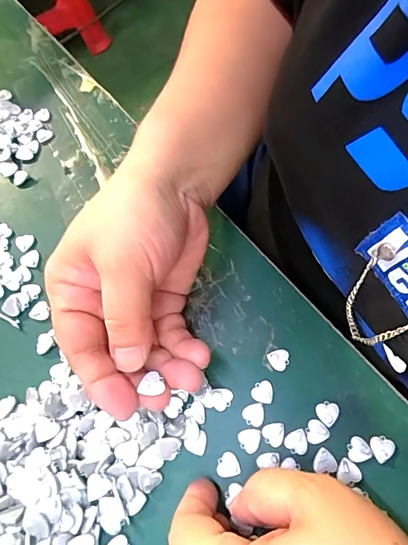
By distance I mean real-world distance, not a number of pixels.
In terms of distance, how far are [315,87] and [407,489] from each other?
201mm

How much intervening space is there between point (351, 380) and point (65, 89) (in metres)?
0.32

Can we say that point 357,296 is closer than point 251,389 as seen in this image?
Yes

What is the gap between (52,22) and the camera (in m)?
1.42

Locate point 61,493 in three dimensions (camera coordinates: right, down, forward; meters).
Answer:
(-0.071, 0.112, 0.212)

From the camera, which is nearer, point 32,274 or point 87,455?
point 87,455

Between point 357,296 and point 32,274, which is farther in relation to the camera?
point 32,274

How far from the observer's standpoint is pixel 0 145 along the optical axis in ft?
1.06

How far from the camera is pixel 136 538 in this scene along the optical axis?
20.8 centimetres

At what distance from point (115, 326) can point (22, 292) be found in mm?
112

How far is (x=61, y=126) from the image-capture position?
1.074 ft

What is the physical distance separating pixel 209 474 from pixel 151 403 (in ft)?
0.18

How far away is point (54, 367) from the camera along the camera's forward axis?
0.818ft

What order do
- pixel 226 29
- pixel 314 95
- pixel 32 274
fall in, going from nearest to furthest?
1. pixel 314 95
2. pixel 226 29
3. pixel 32 274

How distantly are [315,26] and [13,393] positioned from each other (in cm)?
25.2

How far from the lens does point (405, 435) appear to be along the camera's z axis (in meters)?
0.20

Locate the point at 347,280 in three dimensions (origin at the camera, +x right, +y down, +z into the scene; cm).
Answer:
(7.1, 0.4, 18.5)

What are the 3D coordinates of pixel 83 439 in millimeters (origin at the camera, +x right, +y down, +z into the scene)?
(-63, 90, 223)

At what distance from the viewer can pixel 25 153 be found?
31.8 centimetres

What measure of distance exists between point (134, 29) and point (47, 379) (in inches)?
66.36

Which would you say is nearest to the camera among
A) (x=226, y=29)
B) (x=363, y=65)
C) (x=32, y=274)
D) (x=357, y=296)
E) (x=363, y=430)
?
(x=363, y=65)

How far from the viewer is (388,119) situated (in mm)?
141

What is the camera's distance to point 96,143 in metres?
0.32
